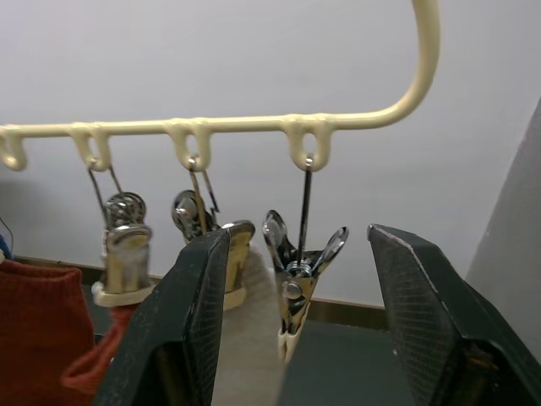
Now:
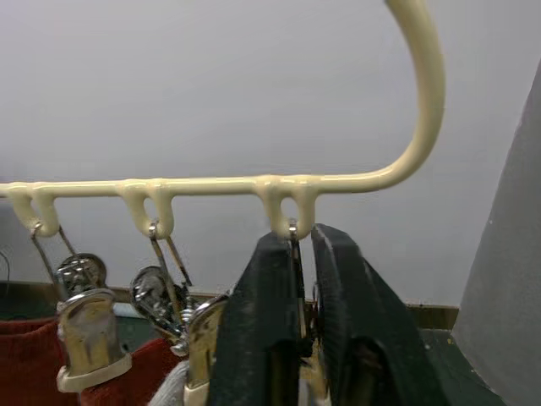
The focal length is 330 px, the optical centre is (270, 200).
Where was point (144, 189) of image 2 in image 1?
moved
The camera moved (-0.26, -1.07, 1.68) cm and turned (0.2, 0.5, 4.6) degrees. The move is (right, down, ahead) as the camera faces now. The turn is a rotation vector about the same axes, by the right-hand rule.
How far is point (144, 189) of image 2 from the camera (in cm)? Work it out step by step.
Match in image 1: it moved, so can't triangulate
Estimated depth ≈ 10.4 cm
